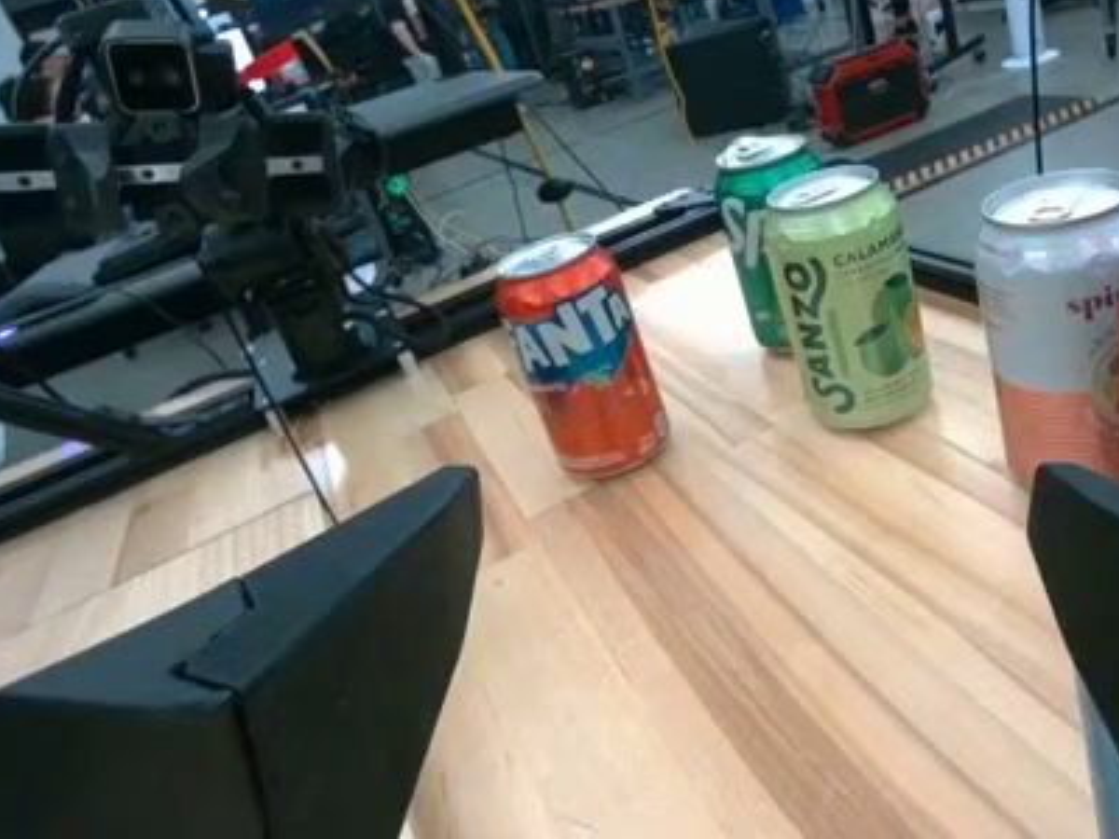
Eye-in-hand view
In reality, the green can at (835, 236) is 0.062 metres wide.
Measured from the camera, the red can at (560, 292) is 0.443 metres away.
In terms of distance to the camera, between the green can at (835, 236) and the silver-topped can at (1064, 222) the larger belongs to the green can.
